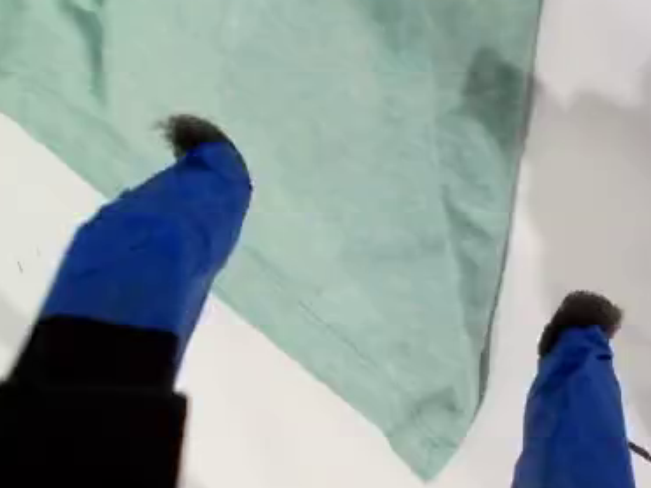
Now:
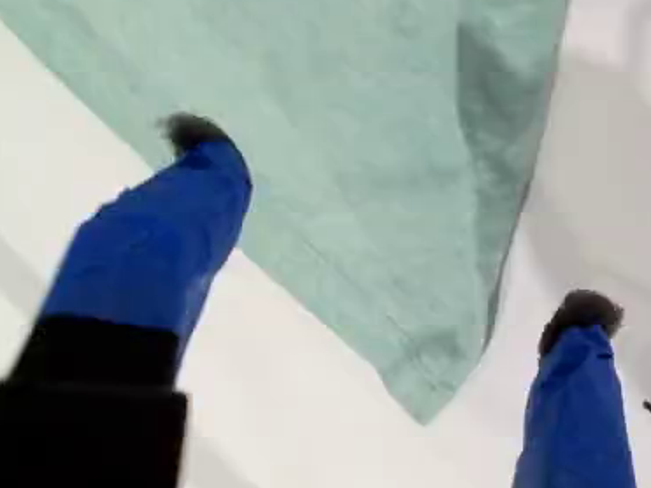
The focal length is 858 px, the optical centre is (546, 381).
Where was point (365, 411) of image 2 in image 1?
[375, 472]
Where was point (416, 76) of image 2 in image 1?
[405, 160]
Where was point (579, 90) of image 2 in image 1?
[546, 160]
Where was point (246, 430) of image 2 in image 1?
out of view
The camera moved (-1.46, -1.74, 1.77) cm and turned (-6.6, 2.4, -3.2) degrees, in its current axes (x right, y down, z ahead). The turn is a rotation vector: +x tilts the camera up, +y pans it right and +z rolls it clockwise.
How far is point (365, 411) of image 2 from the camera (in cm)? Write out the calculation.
Same point in image 1: (375, 472)
Lens distortion: small
Corrected for the turn = (375, 472) rotated by (6.6, -2.4, 3.2) degrees = (336, 363)
Disparity in y = 363 − 411 = -48 px
Pixels from centre = 363 − 381 = -18 px
Depth = (focal length × move down − pixels from centre × move ahead) / disparity = (858 × (-1.74) − (-18) × 1.77) / (-48) = (-1492.92 − (-31.86)) / (-48) = -1461.06 / (-48) = 30.4 cm
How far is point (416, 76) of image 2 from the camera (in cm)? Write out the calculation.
Same point in image 1: (405, 160)
Lens distortion: small
Corrected for the turn = (405, 160) rotated by (6.6, -2.4, 3.2) degrees = (378, 40)
Disparity in x = 378 − 416 = -38 px
Pixels from centre = 378 − 546 = -168 px
Depth = (focal length × move right − pixels from centre × move ahead) / disparity = (858 × (-1.46) − (-168) × 1.77) / (-38) = (-1252.68 − (-297.36)) / (-38) = -955.32 / (-38) = 25.1 cm
